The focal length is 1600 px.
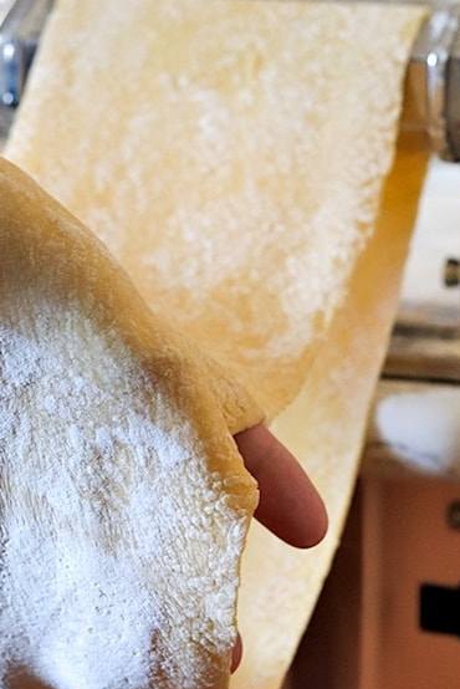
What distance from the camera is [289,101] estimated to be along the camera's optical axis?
1.85 ft

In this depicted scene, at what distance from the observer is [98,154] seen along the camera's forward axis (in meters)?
0.58

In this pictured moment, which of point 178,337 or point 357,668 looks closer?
point 178,337

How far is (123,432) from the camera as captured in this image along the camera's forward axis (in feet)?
1.29

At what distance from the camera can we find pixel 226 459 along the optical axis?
15.2 inches

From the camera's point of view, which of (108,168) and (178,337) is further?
(108,168)

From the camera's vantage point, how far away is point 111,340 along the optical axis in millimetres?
386

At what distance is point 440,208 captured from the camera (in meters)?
0.86

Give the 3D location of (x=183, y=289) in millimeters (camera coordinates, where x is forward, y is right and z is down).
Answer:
(541, -16, -19)

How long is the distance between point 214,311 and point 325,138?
75 mm

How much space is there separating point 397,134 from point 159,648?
0.22m

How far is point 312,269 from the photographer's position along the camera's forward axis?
0.54 m

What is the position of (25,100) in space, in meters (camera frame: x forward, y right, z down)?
(0.60, -0.08, -0.09)

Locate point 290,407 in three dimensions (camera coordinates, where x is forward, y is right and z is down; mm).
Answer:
(544, 21, 21)

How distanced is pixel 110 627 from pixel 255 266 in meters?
0.16

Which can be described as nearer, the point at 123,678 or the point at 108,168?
the point at 123,678

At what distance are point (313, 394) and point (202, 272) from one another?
57 millimetres

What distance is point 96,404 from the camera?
1.29 ft

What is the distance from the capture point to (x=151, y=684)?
0.43 meters

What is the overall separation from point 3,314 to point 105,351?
1.1 inches

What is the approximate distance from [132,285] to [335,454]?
16 centimetres
